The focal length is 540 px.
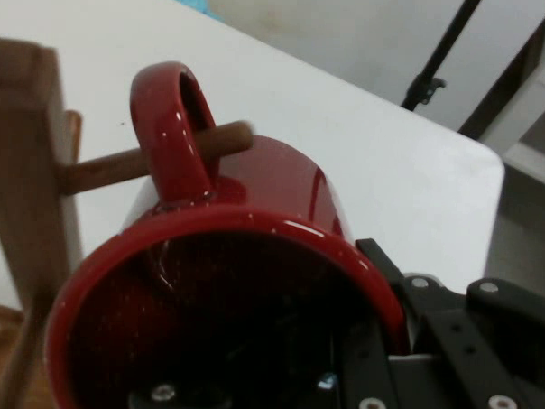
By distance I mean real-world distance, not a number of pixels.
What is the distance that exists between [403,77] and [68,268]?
0.961 meters

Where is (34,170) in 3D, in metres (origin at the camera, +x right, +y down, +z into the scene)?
(-0.067, -0.010, 0.154)

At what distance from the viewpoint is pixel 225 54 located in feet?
2.036

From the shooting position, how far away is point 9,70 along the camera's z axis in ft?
0.440

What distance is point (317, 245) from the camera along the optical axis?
13.1cm

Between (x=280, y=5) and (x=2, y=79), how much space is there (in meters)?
0.959

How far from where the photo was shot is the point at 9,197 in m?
0.163

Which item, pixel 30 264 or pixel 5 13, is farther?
pixel 5 13

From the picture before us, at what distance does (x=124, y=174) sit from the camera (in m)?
0.164

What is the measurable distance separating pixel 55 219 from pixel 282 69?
1.603 ft

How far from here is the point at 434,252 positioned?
53.6cm

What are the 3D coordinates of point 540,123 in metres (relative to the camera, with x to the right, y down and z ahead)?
(0.568, -0.173, 1.176)

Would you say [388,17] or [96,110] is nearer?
[96,110]

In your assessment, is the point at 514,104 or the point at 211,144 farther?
the point at 514,104

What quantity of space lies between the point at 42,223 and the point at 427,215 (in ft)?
1.473

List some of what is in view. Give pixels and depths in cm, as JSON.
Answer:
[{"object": "mug tree", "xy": [20, 153], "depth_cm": 14.9}, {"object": "red mug", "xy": [250, 224], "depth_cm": 12.8}]

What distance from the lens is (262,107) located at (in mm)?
590

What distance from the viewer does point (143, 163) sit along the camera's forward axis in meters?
0.163
